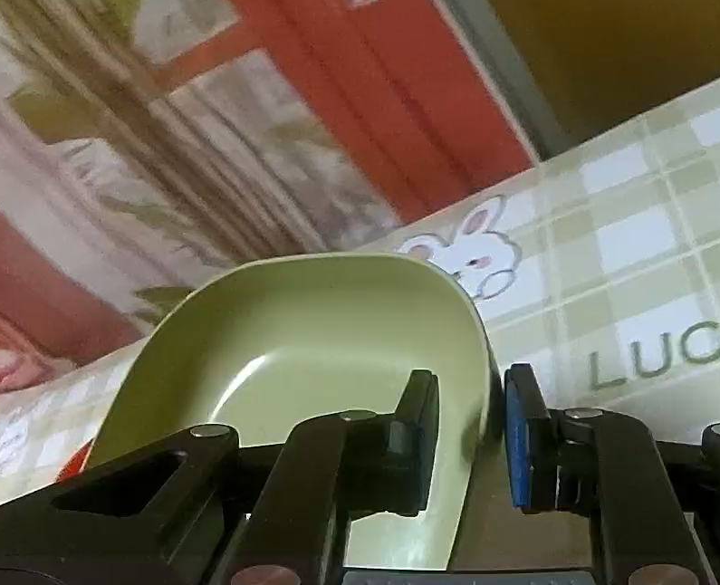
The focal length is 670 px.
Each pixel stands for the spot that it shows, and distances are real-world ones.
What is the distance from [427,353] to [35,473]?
0.435 m

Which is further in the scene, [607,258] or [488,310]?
[488,310]

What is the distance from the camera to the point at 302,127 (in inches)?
16.60

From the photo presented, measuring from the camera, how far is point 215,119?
1.402 ft

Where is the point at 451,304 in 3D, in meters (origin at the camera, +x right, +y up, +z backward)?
(0.024, -0.003, -0.176)

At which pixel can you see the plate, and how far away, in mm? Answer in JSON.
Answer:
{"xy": [308, 345], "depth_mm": 216}

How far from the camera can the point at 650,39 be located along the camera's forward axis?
359 mm

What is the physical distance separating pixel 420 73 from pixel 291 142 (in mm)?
98

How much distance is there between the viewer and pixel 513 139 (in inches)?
15.87

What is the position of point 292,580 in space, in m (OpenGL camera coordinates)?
(-0.007, -0.028, -0.061)

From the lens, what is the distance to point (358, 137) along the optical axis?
1.381 ft

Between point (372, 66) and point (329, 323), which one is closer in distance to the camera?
point (329, 323)

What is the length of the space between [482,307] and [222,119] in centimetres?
21.4

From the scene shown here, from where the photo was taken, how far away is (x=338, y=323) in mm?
209

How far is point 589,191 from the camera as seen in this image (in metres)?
0.336

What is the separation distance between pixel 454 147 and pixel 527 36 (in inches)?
3.28

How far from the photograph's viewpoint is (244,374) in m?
0.223

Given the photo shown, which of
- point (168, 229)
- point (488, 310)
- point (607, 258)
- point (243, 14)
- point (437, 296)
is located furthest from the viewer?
point (168, 229)
